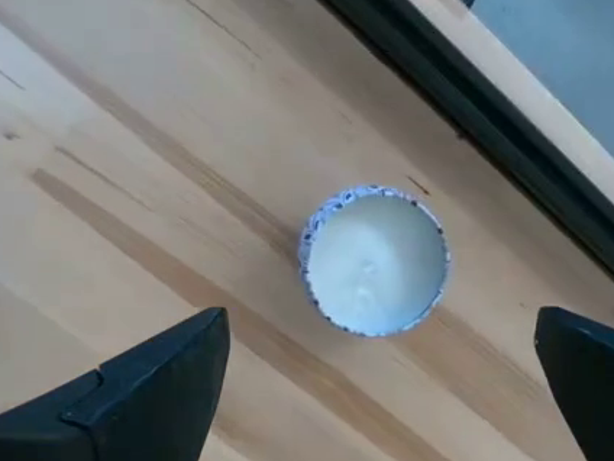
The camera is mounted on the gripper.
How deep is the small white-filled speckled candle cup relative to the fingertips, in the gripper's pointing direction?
83 mm.
